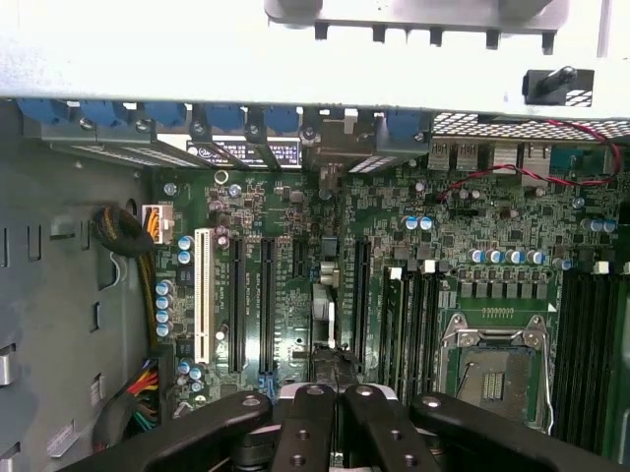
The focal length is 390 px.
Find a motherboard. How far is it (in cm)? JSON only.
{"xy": [406, 270], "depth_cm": 24.4}
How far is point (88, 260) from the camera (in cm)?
18.9
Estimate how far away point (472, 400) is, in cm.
26.6
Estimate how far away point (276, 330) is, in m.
0.26
